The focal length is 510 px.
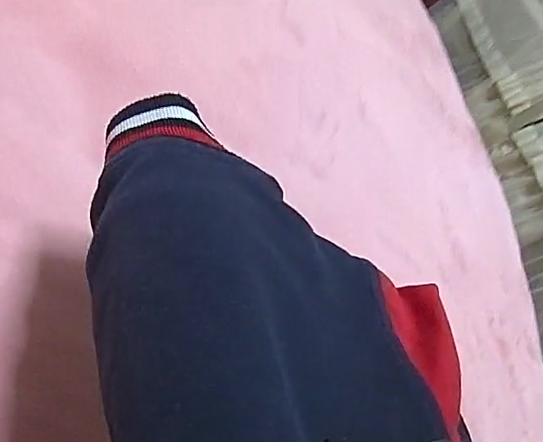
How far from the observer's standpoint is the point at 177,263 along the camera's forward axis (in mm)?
131

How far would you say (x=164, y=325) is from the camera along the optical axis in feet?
0.385

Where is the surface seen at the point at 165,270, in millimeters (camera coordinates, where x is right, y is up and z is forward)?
(-27, -12, 130)

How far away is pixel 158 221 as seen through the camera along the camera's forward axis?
144mm

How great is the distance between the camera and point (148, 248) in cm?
13.6

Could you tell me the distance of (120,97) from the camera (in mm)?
351

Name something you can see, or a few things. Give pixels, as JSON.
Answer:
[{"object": "striped ribbed cuff", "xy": [153, 116]}]

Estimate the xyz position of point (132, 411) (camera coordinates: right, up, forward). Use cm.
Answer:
(-3.1, -4.1, 10.2)

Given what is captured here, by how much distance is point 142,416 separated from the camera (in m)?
0.100

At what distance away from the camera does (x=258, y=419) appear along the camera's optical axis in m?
0.103

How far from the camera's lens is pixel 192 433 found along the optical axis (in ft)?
0.314
